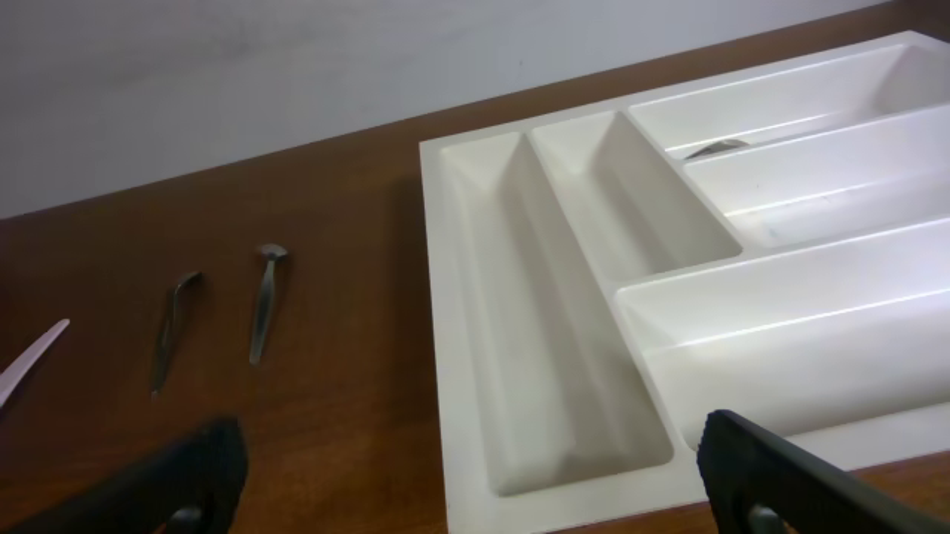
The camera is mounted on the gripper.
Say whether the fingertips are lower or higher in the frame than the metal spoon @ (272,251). Lower.
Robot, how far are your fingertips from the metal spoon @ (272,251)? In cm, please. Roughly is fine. About 38 centimetres.
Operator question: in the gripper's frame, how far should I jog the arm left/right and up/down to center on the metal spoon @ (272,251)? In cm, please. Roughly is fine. Left by 18 centimetres, down by 10 centimetres.
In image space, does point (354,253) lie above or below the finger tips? Above.
